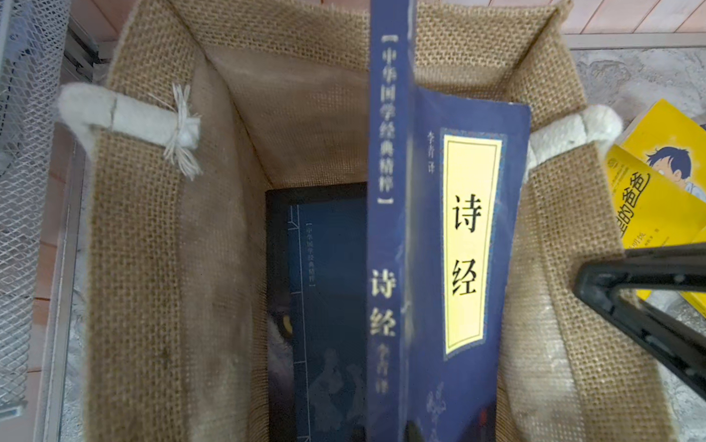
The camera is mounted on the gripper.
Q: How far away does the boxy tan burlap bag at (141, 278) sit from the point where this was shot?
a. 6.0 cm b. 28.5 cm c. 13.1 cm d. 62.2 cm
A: c.
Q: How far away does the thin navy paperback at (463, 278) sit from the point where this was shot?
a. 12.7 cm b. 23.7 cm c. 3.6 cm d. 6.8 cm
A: a.
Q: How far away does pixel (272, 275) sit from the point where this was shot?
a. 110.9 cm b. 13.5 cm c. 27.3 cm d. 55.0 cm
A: c.
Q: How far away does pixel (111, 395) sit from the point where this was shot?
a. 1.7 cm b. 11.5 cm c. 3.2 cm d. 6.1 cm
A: b.
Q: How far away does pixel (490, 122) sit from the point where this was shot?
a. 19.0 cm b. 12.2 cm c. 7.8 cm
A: b.
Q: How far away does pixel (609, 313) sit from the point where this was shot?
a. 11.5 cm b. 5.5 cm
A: a.
